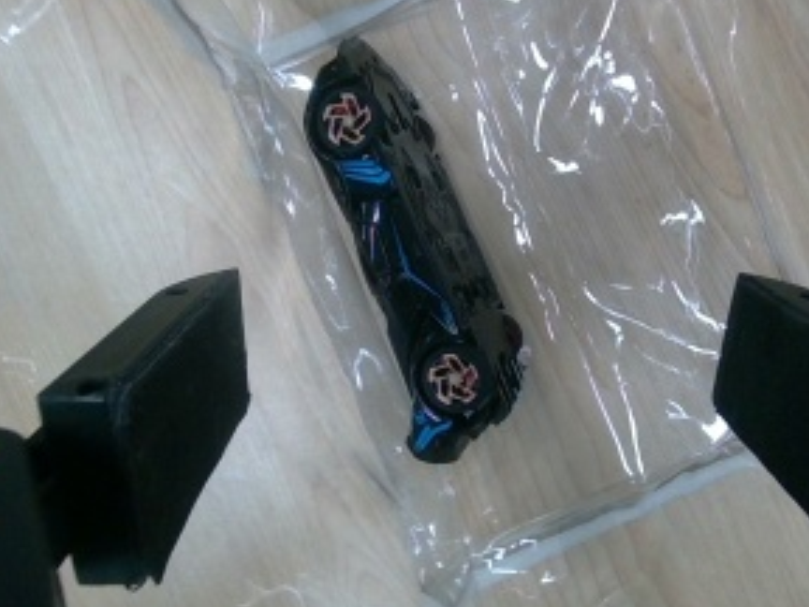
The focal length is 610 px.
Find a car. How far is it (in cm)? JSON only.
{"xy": [456, 338], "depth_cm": 19.9}
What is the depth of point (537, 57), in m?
0.27
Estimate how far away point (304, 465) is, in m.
0.26
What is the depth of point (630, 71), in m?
0.27
